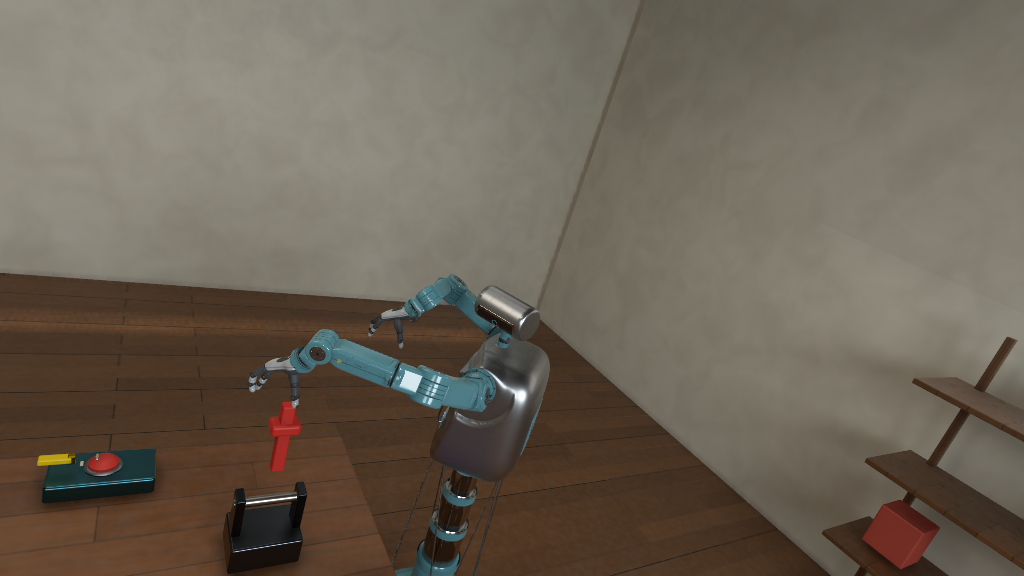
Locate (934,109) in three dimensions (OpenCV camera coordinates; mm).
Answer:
(2622, -1108, 3482)

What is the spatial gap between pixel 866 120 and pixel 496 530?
11.806ft

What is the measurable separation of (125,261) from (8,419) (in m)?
1.893

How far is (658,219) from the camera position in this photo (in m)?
5.260

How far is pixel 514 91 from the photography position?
18.087 feet

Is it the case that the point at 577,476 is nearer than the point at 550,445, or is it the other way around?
the point at 577,476

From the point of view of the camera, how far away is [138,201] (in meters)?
4.362

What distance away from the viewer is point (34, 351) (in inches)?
135.47

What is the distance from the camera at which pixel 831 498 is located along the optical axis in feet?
12.455

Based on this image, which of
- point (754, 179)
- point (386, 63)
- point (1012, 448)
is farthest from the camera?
point (386, 63)

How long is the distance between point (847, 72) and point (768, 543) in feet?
10.930

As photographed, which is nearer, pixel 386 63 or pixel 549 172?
pixel 386 63

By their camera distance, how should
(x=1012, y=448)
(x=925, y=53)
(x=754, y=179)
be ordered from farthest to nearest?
1. (x=754, y=179)
2. (x=925, y=53)
3. (x=1012, y=448)

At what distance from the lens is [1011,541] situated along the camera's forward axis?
102.88 inches

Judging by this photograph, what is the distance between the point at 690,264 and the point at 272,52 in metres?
3.840

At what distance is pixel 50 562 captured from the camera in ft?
4.907

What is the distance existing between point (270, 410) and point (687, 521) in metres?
2.876

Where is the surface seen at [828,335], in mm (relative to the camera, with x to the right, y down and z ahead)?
(2199, 330, 3899)

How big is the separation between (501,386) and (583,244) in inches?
177.69

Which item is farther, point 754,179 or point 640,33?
point 640,33

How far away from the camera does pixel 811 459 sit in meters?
3.926

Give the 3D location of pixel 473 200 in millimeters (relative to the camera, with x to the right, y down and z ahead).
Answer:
(-398, -905, 5801)

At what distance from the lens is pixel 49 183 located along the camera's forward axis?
13.282 ft
